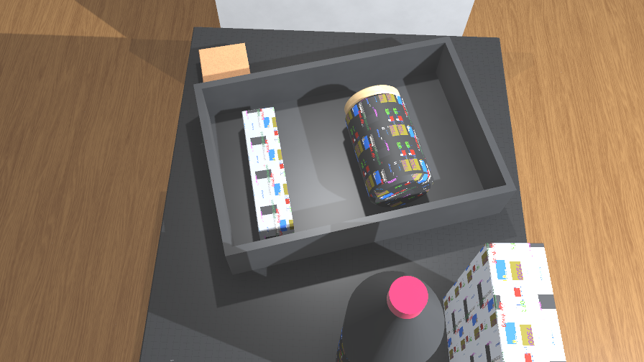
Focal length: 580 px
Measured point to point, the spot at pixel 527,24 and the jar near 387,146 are 121 cm apart.
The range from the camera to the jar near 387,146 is 76 cm.
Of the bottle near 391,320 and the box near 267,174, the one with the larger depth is the box.
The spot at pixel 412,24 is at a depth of 124 cm.
